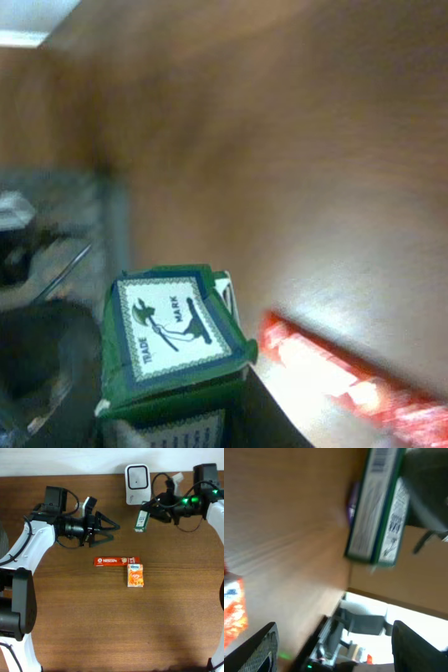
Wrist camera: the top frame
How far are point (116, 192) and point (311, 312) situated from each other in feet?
1.181

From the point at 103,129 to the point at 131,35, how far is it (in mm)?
169

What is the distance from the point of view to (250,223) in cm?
33.6

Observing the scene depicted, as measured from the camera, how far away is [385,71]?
224mm

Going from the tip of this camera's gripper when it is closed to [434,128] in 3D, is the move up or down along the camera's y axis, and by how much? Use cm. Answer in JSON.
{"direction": "up", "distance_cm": 8.0}

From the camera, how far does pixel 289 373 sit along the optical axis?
1.061ft

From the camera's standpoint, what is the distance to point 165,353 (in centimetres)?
7.0

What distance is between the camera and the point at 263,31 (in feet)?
0.961

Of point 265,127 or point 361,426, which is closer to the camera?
point 361,426

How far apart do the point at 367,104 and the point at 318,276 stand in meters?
0.114

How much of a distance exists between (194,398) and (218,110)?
1.016ft

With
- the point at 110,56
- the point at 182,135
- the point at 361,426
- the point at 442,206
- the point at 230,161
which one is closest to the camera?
the point at 442,206

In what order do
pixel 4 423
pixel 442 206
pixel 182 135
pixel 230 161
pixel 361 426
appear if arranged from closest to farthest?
pixel 4 423 < pixel 442 206 < pixel 361 426 < pixel 230 161 < pixel 182 135

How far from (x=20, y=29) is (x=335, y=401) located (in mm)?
786

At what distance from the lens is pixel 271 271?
32.4 cm

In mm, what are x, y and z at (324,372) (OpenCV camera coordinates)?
(69, 104, 293)

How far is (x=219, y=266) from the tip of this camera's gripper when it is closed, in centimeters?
29.2

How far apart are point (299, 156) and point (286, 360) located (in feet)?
0.517

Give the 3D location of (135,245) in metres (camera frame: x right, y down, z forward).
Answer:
(-0.126, 0.030, 0.558)

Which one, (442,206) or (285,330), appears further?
(285,330)

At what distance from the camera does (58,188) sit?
0.506m

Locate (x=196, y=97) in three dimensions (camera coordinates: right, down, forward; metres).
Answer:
(-0.027, -0.118, 0.377)

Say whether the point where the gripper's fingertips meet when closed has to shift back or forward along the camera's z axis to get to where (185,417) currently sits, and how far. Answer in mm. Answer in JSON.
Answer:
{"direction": "back", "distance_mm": 21}

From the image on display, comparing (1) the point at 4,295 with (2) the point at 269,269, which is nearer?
(1) the point at 4,295

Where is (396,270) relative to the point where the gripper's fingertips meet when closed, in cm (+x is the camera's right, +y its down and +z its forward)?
(10.7, -0.9, 14.3)

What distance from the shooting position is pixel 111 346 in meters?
0.070

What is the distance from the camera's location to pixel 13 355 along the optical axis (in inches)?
8.69
